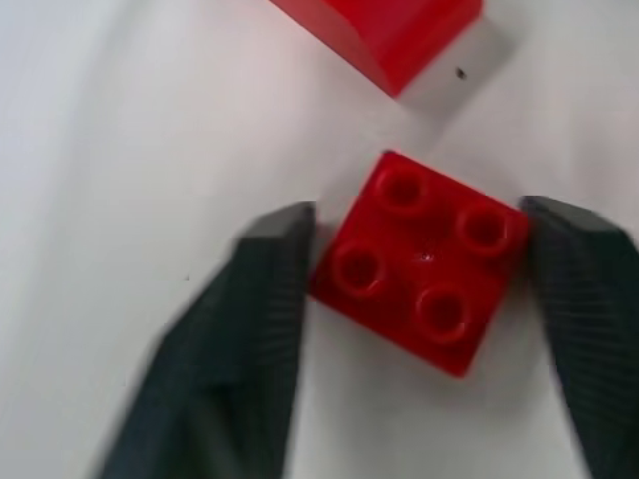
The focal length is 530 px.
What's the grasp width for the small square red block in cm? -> I'd estimate 3.1 cm.
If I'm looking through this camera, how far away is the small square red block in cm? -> Maybe 9.2 cm.
